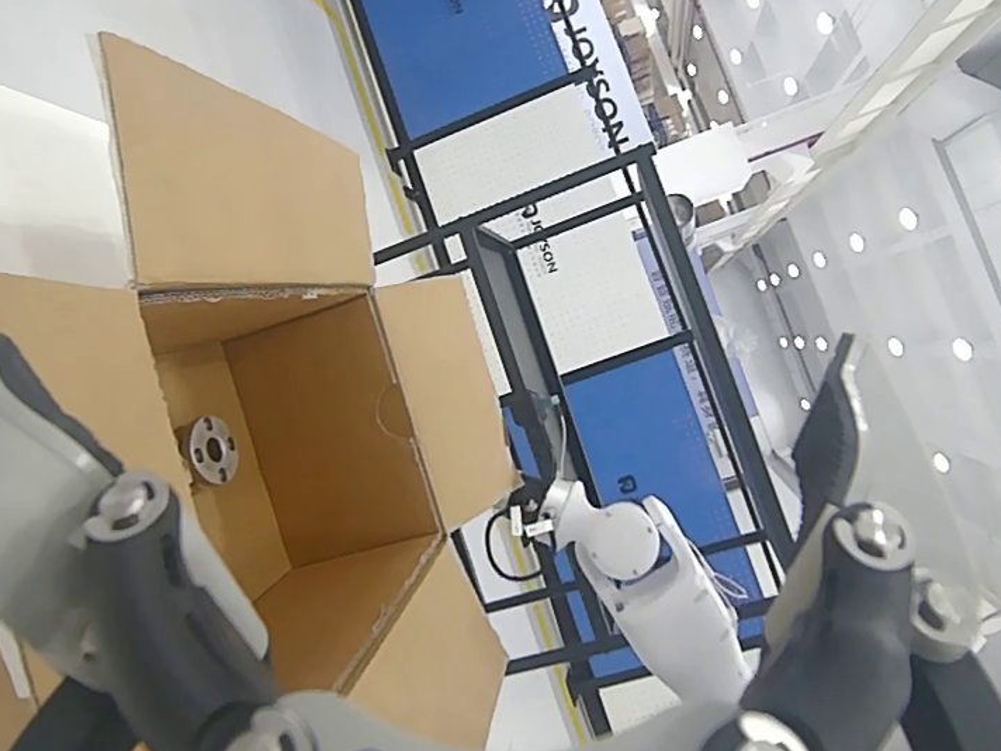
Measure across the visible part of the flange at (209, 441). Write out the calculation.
Physical size ≈ 5.8 cm
Edges: (202, 416), (222, 485)
Size in the image = √((222 - 202)² + (485 - 416)²) = 72 px
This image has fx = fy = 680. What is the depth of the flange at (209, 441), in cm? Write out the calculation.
Distance = focal length · physical size / size in the image = 680 · 5.8 / 72 = 54.8 cm
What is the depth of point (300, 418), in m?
0.608
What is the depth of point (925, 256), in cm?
550.0
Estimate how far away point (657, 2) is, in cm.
576.8
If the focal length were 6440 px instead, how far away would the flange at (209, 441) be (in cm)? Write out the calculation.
Distance = focal length · physical size / size in the image = 6440 · 5.8 / 72 = 518.8 cm
